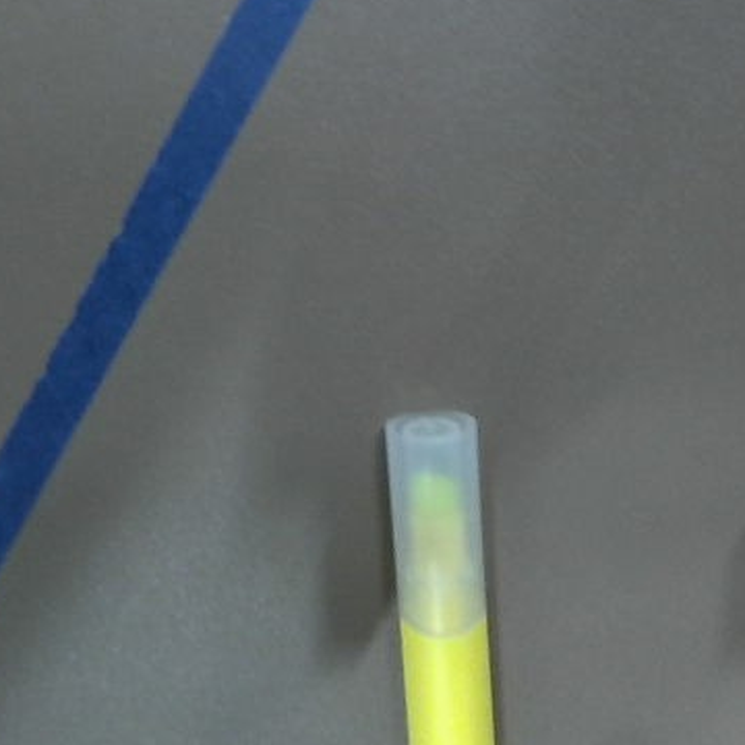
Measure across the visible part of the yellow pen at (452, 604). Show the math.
Actual size ≈ 1.6 cm
Opposite edges: (399, 608), (488, 602)
Size in the image = sqrt((488 - 399)^2 + (608 - 602)^2) = 89 px
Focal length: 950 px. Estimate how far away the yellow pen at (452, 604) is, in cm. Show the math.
Distance = focal length * actual size / size in the image = 950 * 1.6 / 89 = 17.1 cm
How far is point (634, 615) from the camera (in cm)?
17.8
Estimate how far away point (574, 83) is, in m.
0.160
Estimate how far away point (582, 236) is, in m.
0.165
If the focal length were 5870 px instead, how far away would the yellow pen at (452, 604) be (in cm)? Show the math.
Distance = focal length * actual size / size in the image = 5870 * 1.6 / 89 = 105.5 cm
